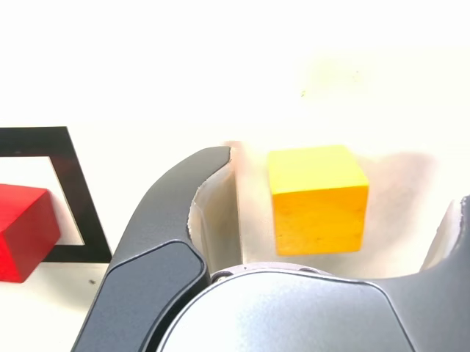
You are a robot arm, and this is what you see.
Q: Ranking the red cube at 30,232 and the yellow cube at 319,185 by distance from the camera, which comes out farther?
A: The red cube.
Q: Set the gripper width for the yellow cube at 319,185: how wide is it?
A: 4.0 centimetres.
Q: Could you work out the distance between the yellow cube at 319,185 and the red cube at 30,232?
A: 16.2 centimetres.
